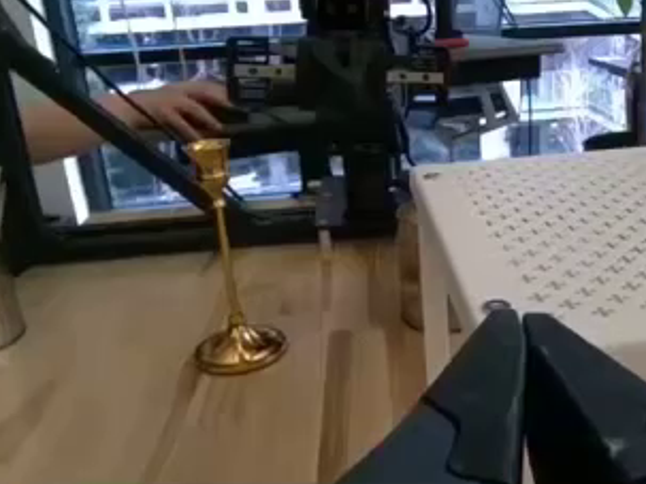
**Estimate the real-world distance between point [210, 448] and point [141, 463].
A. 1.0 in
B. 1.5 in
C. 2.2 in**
B.

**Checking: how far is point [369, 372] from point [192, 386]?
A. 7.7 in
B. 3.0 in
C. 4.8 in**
C.

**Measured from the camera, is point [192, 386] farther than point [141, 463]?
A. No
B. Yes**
B.

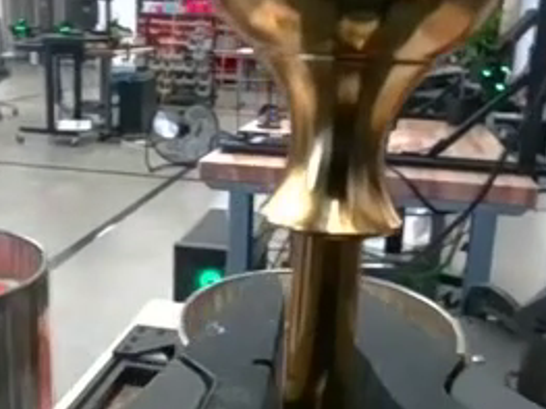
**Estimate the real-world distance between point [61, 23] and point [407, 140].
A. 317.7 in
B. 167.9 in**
B.

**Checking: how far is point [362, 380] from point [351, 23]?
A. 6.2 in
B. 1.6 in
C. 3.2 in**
B.

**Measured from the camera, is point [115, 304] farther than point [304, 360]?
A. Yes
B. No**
A.

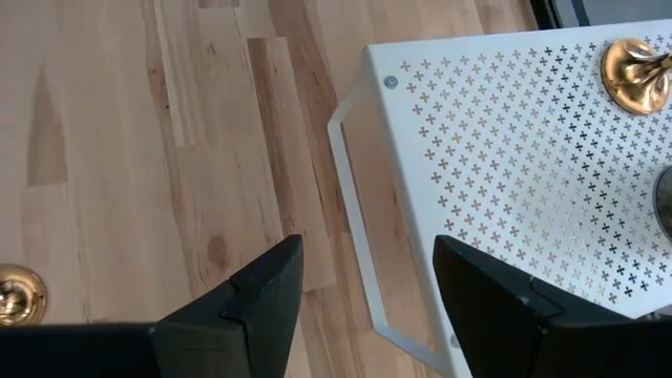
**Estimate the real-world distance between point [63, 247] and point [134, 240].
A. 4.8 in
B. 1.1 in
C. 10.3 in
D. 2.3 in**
D.

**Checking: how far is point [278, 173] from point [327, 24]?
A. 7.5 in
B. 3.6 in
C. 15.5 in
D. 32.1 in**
A.

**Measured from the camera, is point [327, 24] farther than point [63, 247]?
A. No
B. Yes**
B.

